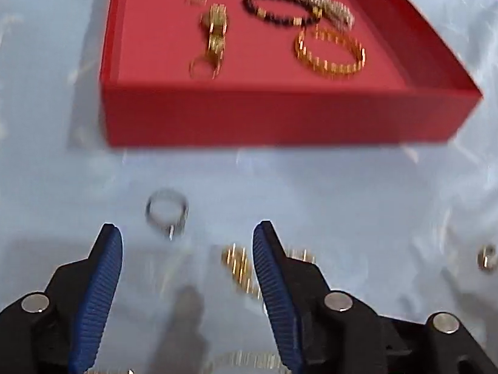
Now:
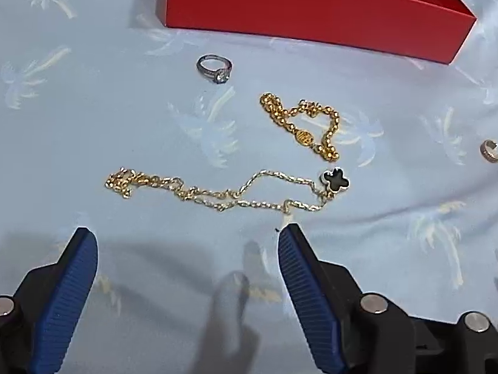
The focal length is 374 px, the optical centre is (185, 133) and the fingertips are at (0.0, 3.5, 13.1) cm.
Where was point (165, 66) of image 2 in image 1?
[109, 215]
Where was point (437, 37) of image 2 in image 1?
[437, 123]
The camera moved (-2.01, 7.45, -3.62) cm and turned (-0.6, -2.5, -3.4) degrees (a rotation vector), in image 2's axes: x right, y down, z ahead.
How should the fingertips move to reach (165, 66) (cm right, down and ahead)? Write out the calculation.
Same point in image 1: (109, 215)
Lens distortion: small
With the camera's turn undone = (109, 215) rotated by (0.6, 2.5, 3.4) degrees = (121, 206)
Disparity in y = 206 - 66 = 140 px
Pixels from centre = 206 - 133 = 73 px
Depth = (focal length * move down - pixels from centre * move ahead) / disparity = (374 * 7.45 - 73 * (-3.62)) / 140 = (2786.3 - (-264.26)) / 140 = 3050.56 / 140 = 21.8 cm
Right of the camera = (x - centre x) * depth / focal length = (165 - 185) * 21.8 / 374 = -1.2 cm
Down from the camera = (y - centre y) * depth / focal length = (66 - 133) * 21.8 / 374 = -3.9 cm
From the fingertips = (right, down, depth) - fingertips = (-1.2, -3.9, 21.8) - (0.0, 3.5, 13.1) = (-1.2, -7.4, 8.7) cm
Between the fingers? no
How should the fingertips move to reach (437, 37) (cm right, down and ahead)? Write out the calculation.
Same point in image 1: (437, 123)
Lens distortion: too large to triangulate
Depth by eye ~ 23.4 cm
Right of the camera ~ 19.5 cm
Down from the camera ~ -7.4 cm
From the fingertips = (right, down, depth) - fingertips = (19.5, -7.4, 23.4) - (0.0, 3.5, 13.1) = (19.5, -10.9, 10.3) cm
Between the fingers? no
